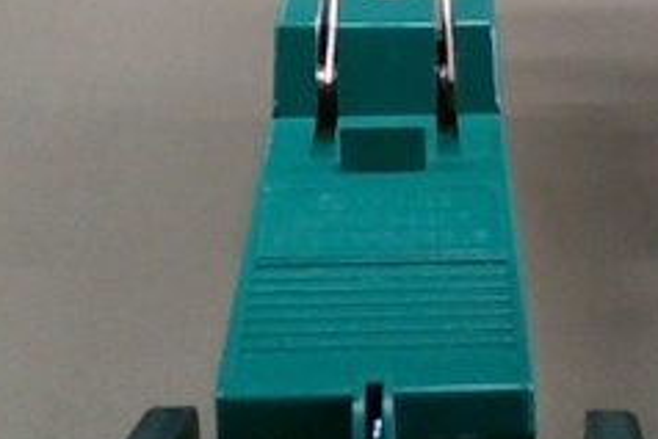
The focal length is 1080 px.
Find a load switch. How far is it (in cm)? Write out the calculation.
Pixel: (382, 263)
Edge pixels: (252, 213), (515, 213)
Span in the image = 515 - 252 = 263 px
Physical span: about 4.3 cm
Distance from the camera = focal length * physical span / span in the image = 1080 * 4.3 / 263 = 17.7 cm
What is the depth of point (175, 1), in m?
0.314
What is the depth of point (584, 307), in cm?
20.1
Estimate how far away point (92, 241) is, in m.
0.216
